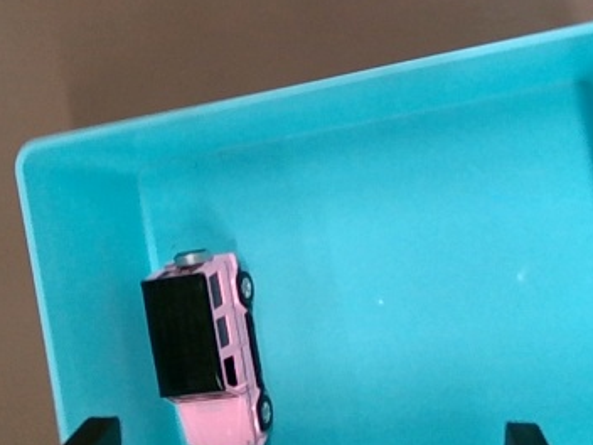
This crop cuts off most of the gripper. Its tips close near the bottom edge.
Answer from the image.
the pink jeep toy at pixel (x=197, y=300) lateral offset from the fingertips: 81mm to the left.
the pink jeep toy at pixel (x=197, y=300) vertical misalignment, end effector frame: 24mm down.
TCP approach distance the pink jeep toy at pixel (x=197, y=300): 211mm.
